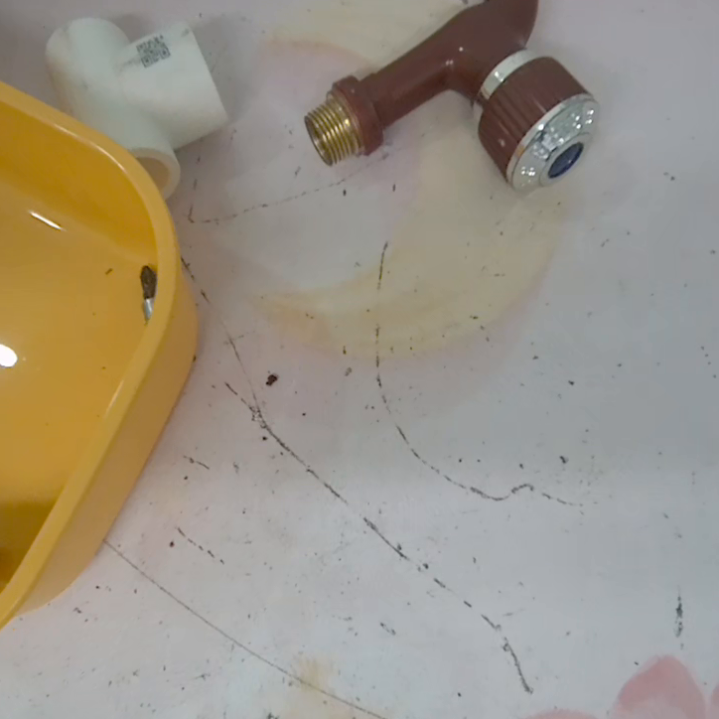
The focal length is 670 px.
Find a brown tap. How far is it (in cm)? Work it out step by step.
Position in the image: (472, 60)
Opposite edges: (417, 45), (567, 170)
Span in pixels = √((567 − 417)² + (170 − 45)²) = 195 px
Actual span ≈ 7.3 cm
Distance from the camera = focal length × actual span / span in pixels = 670 × 7.3 / 195 = 25.1 cm
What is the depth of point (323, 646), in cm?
24.1
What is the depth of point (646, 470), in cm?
24.4
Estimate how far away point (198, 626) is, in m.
0.24
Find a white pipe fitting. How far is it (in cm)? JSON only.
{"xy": [140, 88], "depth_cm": 24.2}
